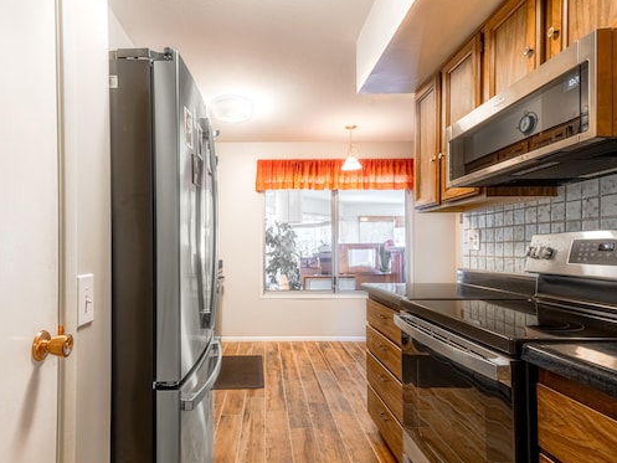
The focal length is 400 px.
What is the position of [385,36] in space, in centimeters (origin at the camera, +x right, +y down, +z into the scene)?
(39, -97, 202)

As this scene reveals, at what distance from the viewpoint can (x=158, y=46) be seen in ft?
8.91

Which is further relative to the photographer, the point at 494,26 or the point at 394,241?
the point at 394,241

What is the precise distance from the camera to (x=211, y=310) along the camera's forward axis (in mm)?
1665

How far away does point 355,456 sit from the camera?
7.17 ft

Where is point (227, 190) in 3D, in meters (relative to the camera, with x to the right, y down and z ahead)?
(-1.01, -0.51, 5.00)

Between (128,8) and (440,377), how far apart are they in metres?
2.46

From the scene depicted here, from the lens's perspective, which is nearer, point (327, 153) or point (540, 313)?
point (540, 313)

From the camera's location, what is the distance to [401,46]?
201cm

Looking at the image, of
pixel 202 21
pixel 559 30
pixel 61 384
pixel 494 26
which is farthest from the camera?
pixel 202 21

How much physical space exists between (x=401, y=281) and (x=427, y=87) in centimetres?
308

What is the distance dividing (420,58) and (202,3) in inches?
48.4

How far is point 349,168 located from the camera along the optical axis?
4238mm

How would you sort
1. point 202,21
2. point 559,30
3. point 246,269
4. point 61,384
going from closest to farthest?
point 61,384
point 559,30
point 202,21
point 246,269

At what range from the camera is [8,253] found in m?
0.73

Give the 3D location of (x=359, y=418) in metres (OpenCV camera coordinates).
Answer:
(0.35, 1.29, 2.67)

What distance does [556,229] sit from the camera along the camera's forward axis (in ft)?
5.91

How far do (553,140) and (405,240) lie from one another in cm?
397

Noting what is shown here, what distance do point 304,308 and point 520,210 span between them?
10.8ft

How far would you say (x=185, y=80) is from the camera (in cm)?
133

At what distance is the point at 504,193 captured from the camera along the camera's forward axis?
1879 mm

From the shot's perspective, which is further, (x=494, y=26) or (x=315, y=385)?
(x=315, y=385)

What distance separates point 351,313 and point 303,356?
1011 mm
